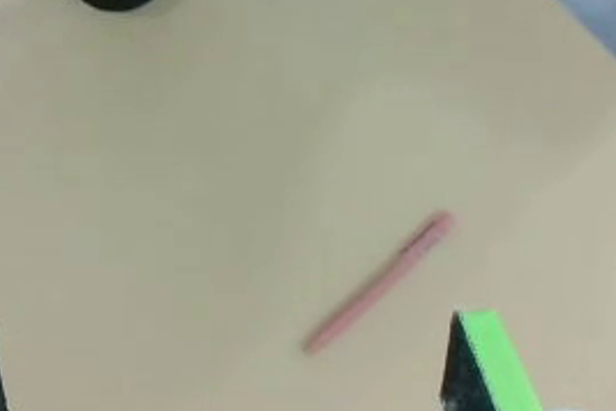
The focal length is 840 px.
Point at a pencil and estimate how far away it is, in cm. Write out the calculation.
Location: (444, 220)
Endpoints: (309, 353), (450, 215)
Size in the image = sqrt((450 - 309)^2 + (353 - 215)^2) = 197 px
Actual size ≈ 13.9 cm
Distance from the camera = focal length * actual size / size in the image = 840 * 13.9 / 197 = 59.3 cm
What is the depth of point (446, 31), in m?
0.63
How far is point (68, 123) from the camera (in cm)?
60.8
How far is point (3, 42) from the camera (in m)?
0.63
